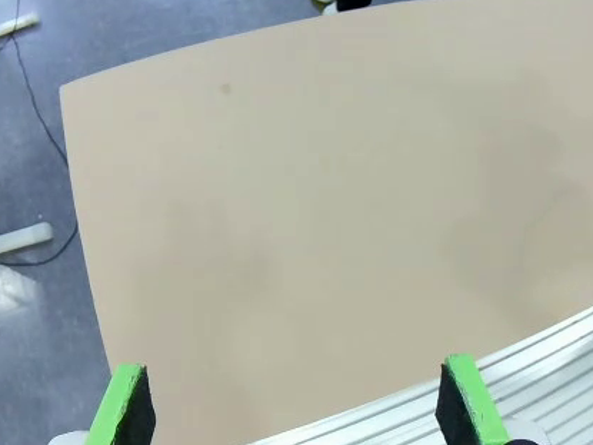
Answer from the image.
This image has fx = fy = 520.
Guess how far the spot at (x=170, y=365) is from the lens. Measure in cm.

62.7 cm or so.

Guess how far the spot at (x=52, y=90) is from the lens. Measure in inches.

I'd say 71.2 in.

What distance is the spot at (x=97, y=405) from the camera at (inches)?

I'd estimate 55.5 in.

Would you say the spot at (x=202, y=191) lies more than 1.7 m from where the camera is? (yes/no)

No

